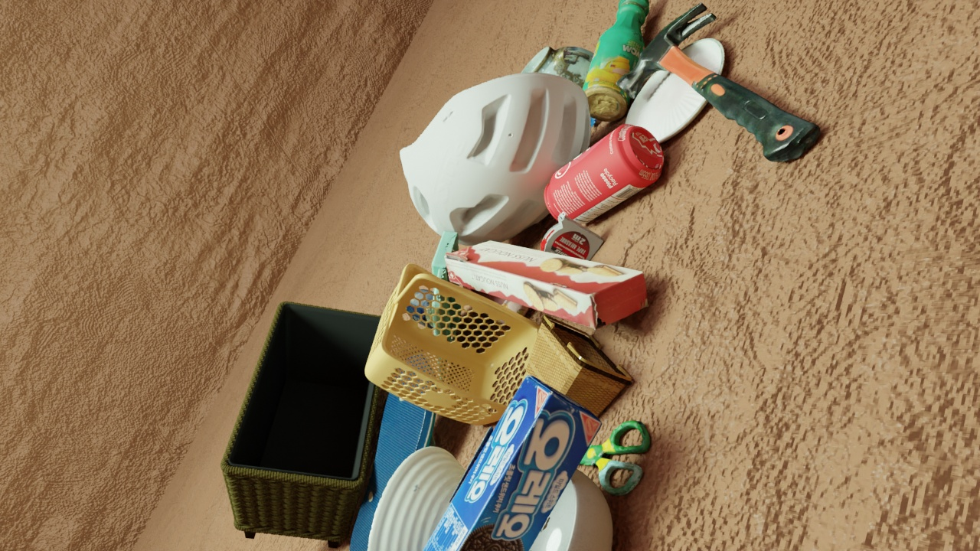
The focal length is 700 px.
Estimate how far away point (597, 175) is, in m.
0.798
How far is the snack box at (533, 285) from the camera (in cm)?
78.1
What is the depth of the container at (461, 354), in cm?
79.4
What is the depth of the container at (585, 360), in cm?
69.9
